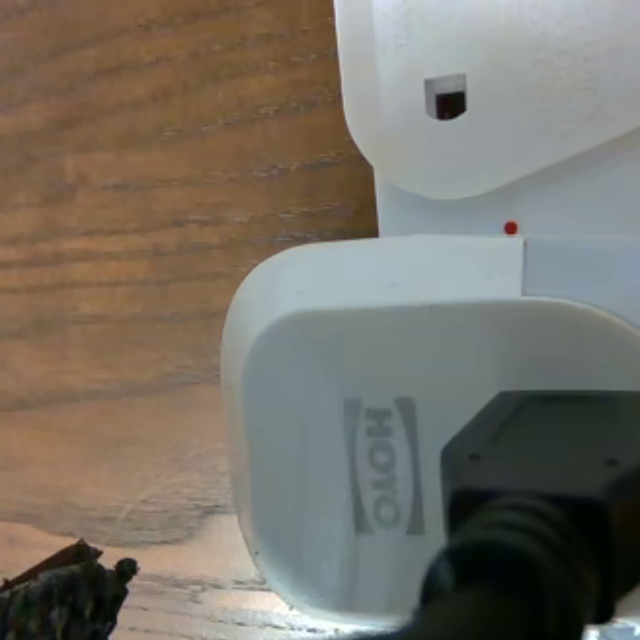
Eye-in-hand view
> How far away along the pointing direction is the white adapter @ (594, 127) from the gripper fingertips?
Close to 0.020 meters.
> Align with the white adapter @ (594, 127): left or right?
My answer: right.
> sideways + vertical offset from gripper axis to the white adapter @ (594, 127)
It's 0.027 meters right and 0.063 meters up in the gripper's frame.
